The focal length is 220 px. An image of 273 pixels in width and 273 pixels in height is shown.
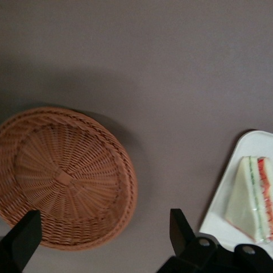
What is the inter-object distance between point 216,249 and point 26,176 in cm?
43.7

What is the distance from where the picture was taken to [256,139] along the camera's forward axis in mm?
405

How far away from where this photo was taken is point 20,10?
0.374 metres

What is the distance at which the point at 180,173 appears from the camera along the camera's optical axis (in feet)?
1.441

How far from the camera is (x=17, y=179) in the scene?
0.453m

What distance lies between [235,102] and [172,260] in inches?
14.29

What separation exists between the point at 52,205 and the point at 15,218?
2.92 inches

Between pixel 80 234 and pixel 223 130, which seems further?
pixel 80 234

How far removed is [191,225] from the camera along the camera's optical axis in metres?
0.473

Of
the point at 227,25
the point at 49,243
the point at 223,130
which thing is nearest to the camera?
the point at 227,25

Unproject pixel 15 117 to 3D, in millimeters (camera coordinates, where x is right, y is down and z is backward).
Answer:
(-206, -32, -370)

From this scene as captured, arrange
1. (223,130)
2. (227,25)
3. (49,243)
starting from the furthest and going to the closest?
(49,243), (223,130), (227,25)

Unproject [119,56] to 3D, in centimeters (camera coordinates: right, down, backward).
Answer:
(-3.0, -13.8, -38.3)

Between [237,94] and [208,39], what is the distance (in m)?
0.108

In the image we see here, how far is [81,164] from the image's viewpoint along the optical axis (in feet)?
1.393

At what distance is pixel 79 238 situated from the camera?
17.69 inches

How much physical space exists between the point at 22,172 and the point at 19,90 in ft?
0.539

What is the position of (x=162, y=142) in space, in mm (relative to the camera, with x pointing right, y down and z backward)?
(49, 12, -422)

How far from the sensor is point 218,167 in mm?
429

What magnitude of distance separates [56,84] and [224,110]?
31.0 cm

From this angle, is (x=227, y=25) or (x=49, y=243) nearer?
(x=227, y=25)

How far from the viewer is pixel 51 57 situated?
392 mm
